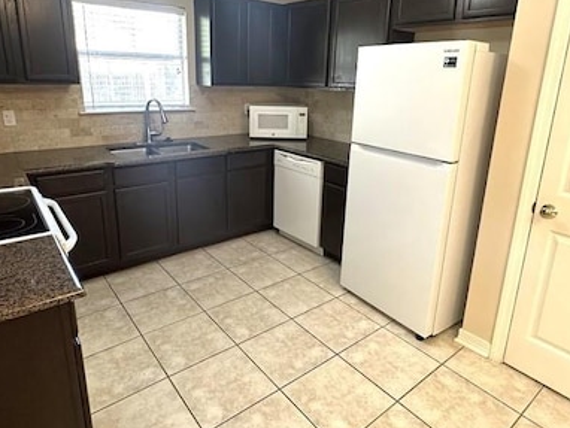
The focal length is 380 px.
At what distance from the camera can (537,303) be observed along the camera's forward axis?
6.60 feet

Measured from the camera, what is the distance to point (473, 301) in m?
2.28

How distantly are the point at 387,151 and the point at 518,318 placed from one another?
1166 millimetres

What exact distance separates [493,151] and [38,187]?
278 centimetres

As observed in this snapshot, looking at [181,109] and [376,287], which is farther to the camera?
[181,109]

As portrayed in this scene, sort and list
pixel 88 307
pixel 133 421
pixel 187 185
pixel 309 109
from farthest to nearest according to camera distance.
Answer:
pixel 309 109, pixel 187 185, pixel 88 307, pixel 133 421

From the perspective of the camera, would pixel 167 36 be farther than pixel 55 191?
Yes

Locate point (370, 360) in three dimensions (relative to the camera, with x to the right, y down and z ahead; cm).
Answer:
(49, 82, 225)

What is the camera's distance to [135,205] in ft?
9.83

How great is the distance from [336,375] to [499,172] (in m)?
1.39

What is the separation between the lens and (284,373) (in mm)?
2135

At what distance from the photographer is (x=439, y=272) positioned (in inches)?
88.6

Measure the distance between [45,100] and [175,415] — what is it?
248cm

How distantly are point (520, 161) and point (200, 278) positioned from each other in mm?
2301

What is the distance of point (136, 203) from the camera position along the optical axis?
3001 millimetres

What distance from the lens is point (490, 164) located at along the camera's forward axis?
81.2 inches

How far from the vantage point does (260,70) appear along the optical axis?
3.70 metres

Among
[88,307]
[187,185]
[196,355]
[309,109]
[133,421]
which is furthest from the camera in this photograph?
[309,109]

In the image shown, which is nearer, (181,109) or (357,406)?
(357,406)

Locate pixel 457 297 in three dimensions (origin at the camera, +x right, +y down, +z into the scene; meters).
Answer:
(1.09, 0.51, 2.44)

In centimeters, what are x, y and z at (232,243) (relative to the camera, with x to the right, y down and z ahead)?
(-49, 26, 364)

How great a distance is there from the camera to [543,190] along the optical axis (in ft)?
6.09

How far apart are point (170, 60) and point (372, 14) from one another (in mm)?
1860
